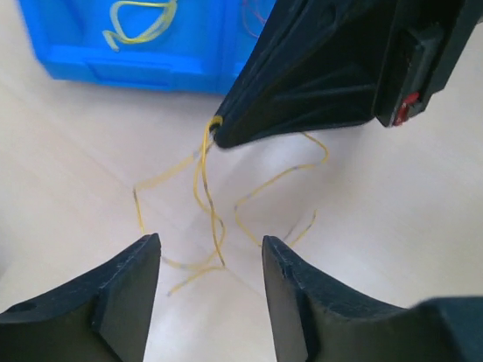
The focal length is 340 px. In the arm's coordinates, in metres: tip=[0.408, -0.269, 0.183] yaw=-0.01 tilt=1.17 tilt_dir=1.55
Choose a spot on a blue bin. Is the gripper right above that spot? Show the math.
Blue bin: pixel (60, 15)
Spot straight below the gripper: (213, 272)
Offset right in the picture ≈ -0.130 m
Offset up in the picture ≈ 0.211 m
Picture right, in the arm's axes = (cos(yaw), sin(yaw)) = (cos(-0.01), sin(-0.01)) = (1.000, -0.010)
Picture up, in the arm's axes = (-sin(yaw), cos(yaw)) = (0.010, 1.000)
Move = offset right × picture right + offset up × picture up = -0.130 × (1.000, -0.010) + 0.211 × (0.010, 1.000) = (-0.128, 0.212) m
Target = tip + move = (0.408, -0.269) + (-0.128, 0.212) = (0.280, -0.057) m
Distance to move = √((-0.128)² + 0.212²) = 0.248 m
Lined up (within 0.02 m)? 0.248 ≥ 0.02, so no
